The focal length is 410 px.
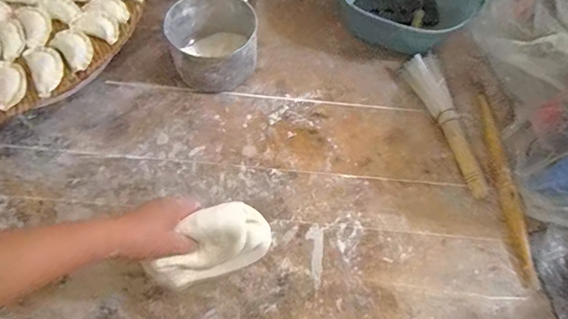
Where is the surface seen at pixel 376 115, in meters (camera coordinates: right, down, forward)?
(0.153, -0.074, 0.690)

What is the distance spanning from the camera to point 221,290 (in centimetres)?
55.6

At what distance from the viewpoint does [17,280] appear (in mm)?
359

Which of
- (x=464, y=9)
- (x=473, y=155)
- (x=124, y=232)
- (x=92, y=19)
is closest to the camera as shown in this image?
(x=124, y=232)

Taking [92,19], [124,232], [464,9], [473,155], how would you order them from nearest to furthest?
[124,232], [92,19], [473,155], [464,9]

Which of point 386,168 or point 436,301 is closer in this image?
point 436,301

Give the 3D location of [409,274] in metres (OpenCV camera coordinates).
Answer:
(0.175, 0.160, 0.576)

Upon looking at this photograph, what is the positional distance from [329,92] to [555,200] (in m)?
0.37

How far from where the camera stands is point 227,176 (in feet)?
2.06

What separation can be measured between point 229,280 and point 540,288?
1.398ft

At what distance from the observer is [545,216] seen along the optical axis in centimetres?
58.4

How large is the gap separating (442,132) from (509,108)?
132 millimetres

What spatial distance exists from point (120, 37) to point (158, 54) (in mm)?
166

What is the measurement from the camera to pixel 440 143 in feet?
2.17

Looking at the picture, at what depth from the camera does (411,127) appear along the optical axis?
0.68 meters

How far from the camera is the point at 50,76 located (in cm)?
50.4

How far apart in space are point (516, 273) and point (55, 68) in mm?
666

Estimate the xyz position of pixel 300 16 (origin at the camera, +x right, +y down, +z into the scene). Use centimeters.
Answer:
(3.2, -28.1, 81.4)

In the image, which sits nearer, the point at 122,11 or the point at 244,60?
the point at 122,11

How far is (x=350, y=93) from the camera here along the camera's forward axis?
2.324 feet

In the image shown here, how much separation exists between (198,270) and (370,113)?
372 mm

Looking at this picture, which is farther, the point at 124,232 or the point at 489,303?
the point at 489,303

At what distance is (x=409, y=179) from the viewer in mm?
634
